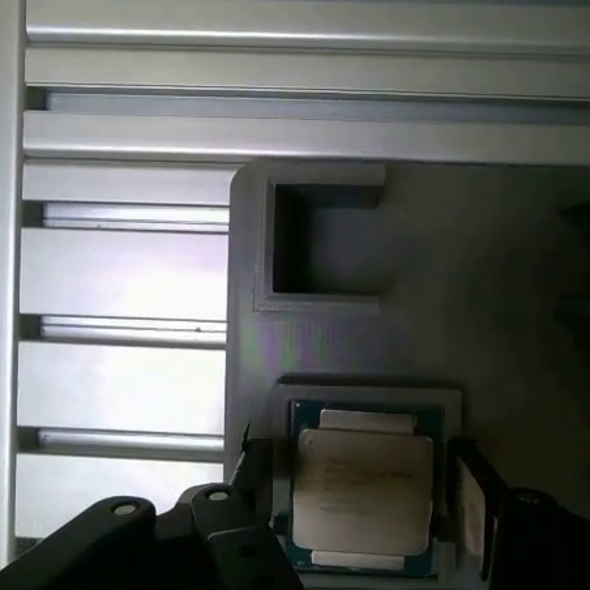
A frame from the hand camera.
**Question:** Would you mind estimating how wide the cpu at (362, 495) is? Report lengths in inches. Number only.
**Answer:** 1.9

**Question:** Q: distance between the grey fixture plate at (517, 306) and the cpu at (362, 495)? Report lengths in inches. Number only.
**Answer:** 3.1

